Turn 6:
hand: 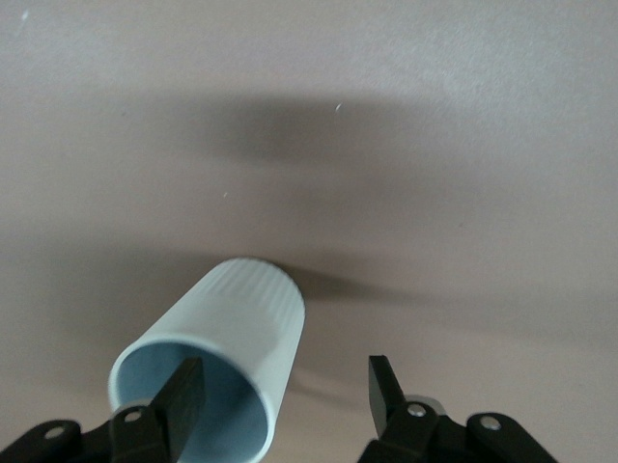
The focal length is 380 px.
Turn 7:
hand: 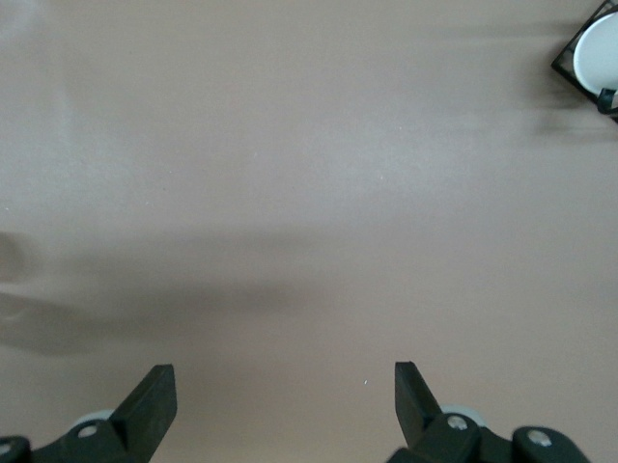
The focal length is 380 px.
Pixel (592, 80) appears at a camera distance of 0.462 m.
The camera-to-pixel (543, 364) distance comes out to 0.582 m.
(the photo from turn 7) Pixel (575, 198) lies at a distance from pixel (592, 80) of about 0.170 m.
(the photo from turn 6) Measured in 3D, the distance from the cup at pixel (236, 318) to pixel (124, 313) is 0.153 m.
